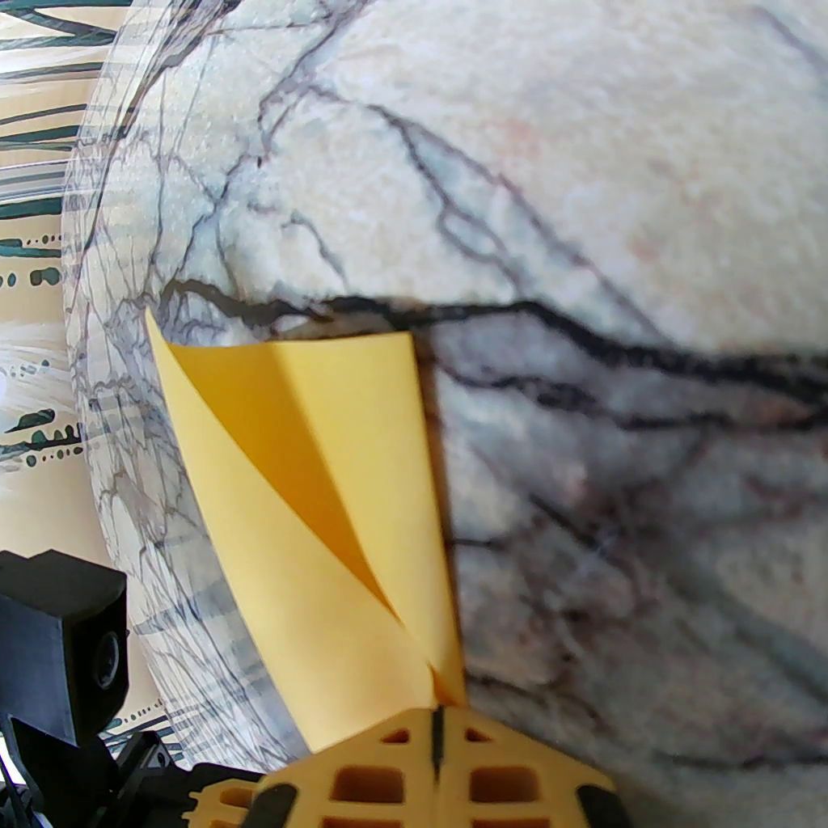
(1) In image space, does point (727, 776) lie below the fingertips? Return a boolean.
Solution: true
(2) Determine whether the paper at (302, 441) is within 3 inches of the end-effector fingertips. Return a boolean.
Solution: true
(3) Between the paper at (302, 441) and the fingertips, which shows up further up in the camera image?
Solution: the paper at (302, 441)
